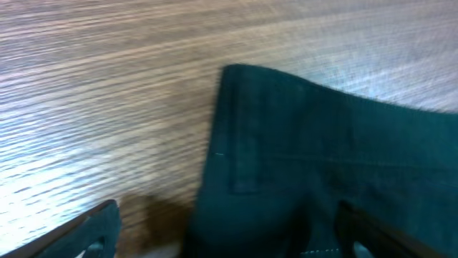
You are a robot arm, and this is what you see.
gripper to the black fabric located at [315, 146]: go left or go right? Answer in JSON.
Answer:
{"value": "right"}
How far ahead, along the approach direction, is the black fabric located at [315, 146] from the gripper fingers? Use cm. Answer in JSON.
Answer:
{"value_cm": 4.2}
